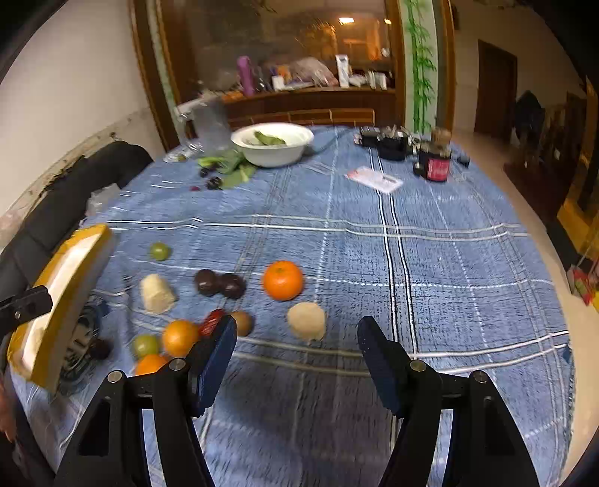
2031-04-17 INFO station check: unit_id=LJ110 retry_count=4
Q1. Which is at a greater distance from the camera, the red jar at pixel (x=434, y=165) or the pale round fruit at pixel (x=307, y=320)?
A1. the red jar

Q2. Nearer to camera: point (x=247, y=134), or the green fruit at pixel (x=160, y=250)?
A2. the green fruit at pixel (x=160, y=250)

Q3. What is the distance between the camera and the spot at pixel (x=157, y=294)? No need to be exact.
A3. about 188 millimetres

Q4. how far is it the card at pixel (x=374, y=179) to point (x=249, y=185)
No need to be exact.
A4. about 201 millimetres

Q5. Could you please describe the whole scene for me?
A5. A table with a blue, striped cloth holds scattered round items that look like fruit, along with a bowl, a clear pitcher and a few small containers. Black gripper fingers reach in from the bottom of the view. Behind the table are a wooden-framed mirror or window with a cluttered ledge, and a doorway further back.

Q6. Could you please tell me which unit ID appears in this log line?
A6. The unit ID in the log line is LJ110.

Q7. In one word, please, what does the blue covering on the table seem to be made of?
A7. Fabric

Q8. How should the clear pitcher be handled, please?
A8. Hold it upright by its handle.

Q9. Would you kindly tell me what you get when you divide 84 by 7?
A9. It is 12.

